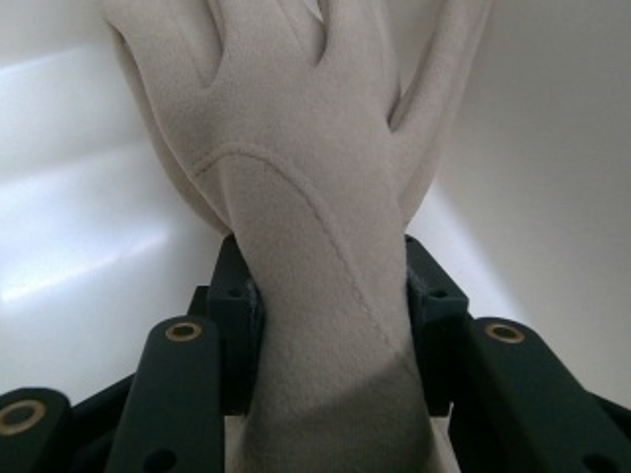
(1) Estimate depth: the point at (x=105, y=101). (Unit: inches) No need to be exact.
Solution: Around 7 inches.
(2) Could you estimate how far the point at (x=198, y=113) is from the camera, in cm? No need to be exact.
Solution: I'd say 9 centimetres.
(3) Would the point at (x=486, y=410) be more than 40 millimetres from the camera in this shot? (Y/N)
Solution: Y
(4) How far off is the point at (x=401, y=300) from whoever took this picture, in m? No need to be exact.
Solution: Roughly 0.08 metres from the viewpoint.
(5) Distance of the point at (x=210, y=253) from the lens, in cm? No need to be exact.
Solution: I'd estimate 16 centimetres.
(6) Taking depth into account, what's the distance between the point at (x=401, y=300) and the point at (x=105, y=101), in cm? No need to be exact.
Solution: I get 15 centimetres.
